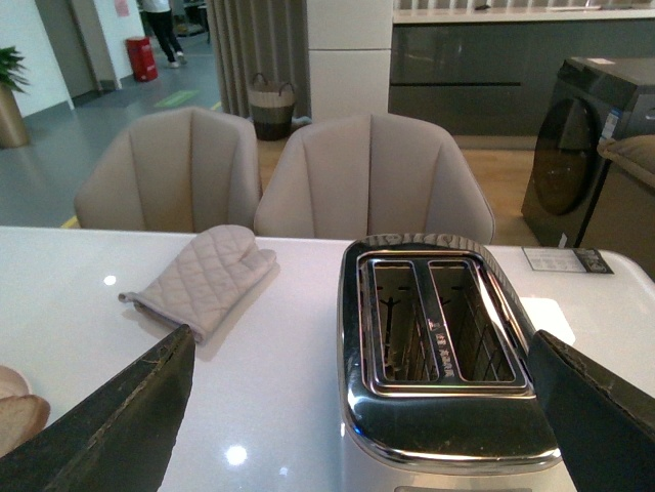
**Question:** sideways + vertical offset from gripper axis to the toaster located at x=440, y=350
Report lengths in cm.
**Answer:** The in-plane displacement from the gripper axis to the toaster located at x=440, y=350 amounts to 7.5cm to the right and 14.4cm down.

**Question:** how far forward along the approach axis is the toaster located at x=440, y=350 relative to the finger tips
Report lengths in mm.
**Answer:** 147mm forward.

